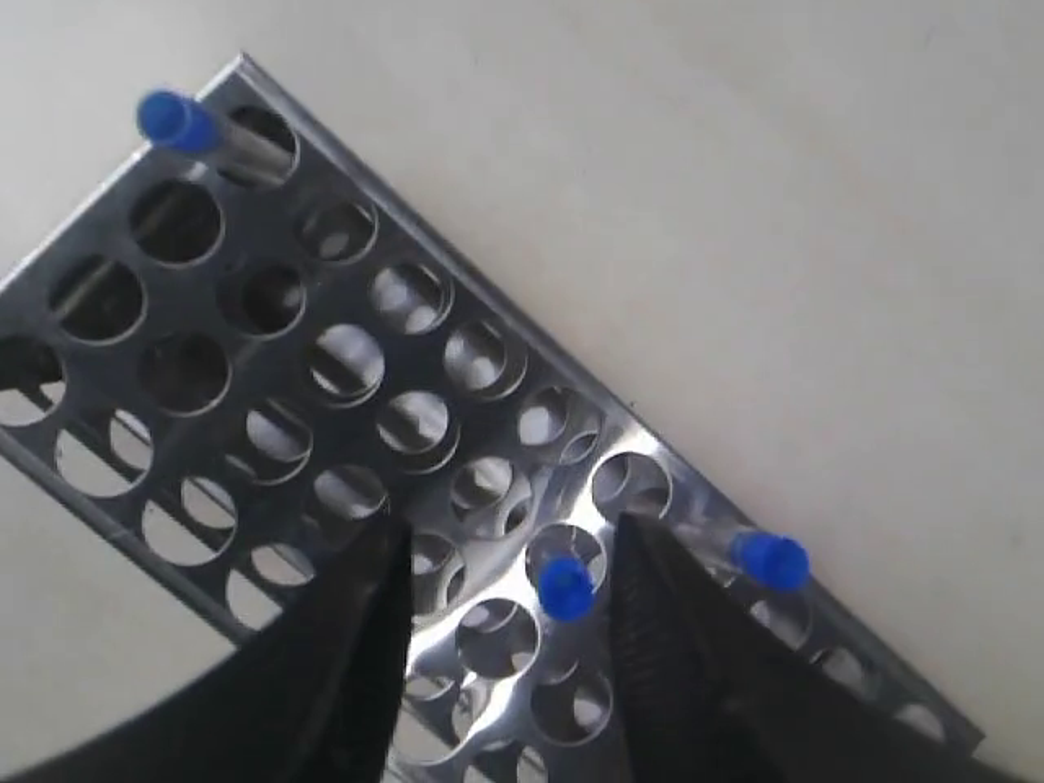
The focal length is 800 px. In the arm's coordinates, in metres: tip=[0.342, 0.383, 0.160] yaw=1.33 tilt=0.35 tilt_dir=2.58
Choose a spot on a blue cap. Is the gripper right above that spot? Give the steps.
Blue cap: at (563, 583)
Going straight down, the gripper lands at: (472, 472)
Offset right in the picture ≈ 0.018 m
Offset up in the picture ≈ -0.019 m
Picture right, in the arm's axes = (cos(yaw), sin(yaw)) = (cos(1.33), sin(1.33)) = (0.238, 0.971)
Picture up, in the arm's axes = (-sin(yaw), cos(yaw)) = (-0.971, 0.238)
Move = offset right × picture right + offset up × picture up = 0.018 × (0.238, 0.971) + (-0.019) × (-0.971, 0.238) = (0.023, 0.013) m
Target = tip + move = (0.342, 0.383) + (0.023, 0.013) = (0.365, 0.396) m
Length of the move = √(0.023² + 0.013²) = 0.026 m
Lined up (within 0.02 m)? 0.026 ≥ 0.02, so no
